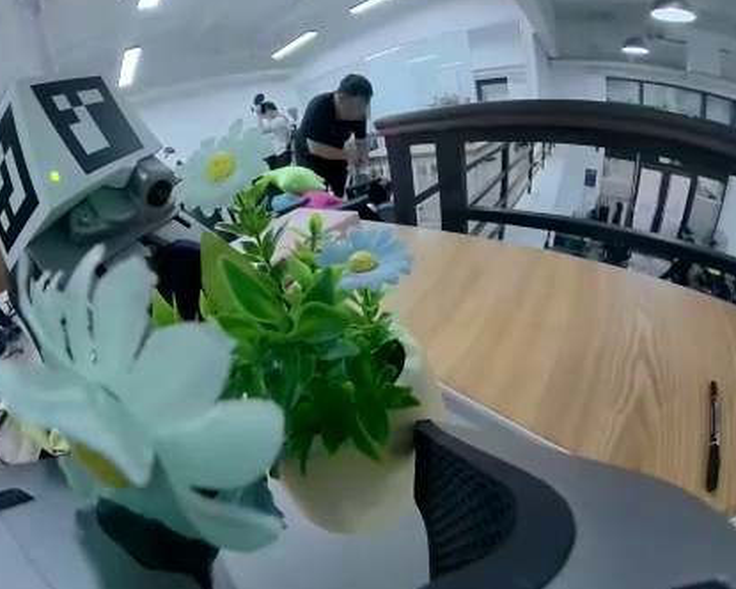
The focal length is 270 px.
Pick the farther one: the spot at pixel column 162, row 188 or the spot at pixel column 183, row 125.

The spot at pixel column 183, row 125

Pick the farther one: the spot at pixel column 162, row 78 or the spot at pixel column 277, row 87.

The spot at pixel column 277, row 87

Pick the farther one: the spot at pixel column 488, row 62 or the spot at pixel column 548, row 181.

The spot at pixel column 488, row 62

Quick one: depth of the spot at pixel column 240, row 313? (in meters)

About 0.08 metres

